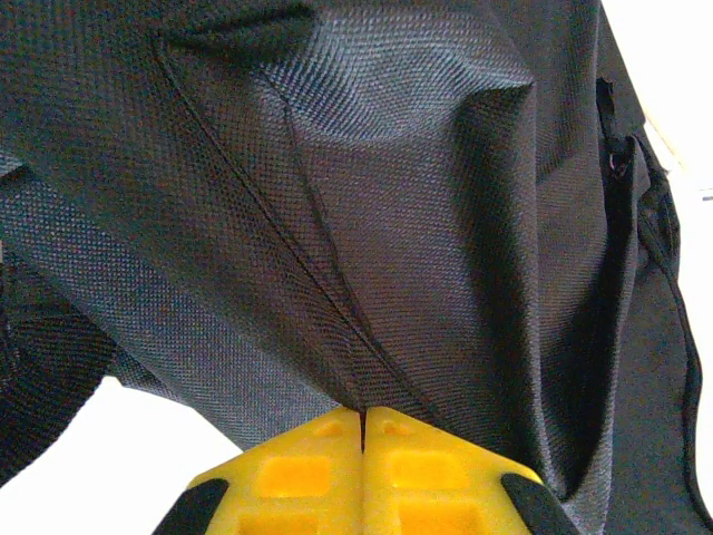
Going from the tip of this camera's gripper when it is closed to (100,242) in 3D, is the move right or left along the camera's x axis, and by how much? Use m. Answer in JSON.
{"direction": "left", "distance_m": 0.055}

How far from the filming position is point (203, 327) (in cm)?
10.0

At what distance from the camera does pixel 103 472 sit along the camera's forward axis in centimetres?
15.1

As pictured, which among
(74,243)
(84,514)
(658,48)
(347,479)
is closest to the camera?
(347,479)

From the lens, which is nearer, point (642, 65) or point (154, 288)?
point (154, 288)

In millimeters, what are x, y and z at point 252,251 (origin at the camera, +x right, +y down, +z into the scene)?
(-22, -3, 92)

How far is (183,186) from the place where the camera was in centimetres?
8.4

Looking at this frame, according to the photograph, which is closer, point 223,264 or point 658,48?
point 223,264

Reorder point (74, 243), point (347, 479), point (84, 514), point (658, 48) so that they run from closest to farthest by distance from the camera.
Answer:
point (347, 479)
point (74, 243)
point (84, 514)
point (658, 48)

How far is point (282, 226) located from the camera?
0.10m

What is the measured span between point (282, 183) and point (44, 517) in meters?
0.14

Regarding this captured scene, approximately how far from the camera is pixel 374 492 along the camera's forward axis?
0.06 metres

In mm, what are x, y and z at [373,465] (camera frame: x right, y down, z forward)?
(3, 31, 67)

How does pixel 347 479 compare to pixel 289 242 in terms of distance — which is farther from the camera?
pixel 289 242

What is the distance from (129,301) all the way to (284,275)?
0.03 metres

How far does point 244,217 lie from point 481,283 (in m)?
0.08

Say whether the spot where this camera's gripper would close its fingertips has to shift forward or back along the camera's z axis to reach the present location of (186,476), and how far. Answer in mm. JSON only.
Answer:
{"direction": "forward", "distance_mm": 76}

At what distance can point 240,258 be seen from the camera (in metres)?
0.09

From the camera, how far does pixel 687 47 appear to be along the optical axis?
423mm

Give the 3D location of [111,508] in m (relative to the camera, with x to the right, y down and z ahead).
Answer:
(-0.087, 0.085, 0.153)

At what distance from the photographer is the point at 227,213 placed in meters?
0.09

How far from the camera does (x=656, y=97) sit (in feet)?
1.63

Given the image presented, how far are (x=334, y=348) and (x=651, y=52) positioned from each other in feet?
1.67

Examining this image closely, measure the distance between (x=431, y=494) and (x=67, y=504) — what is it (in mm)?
145

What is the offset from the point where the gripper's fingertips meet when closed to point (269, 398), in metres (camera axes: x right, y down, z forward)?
(-0.023, -0.002, 0.015)

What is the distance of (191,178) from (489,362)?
0.10 metres

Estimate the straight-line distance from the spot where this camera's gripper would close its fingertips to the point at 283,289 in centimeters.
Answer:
3.5
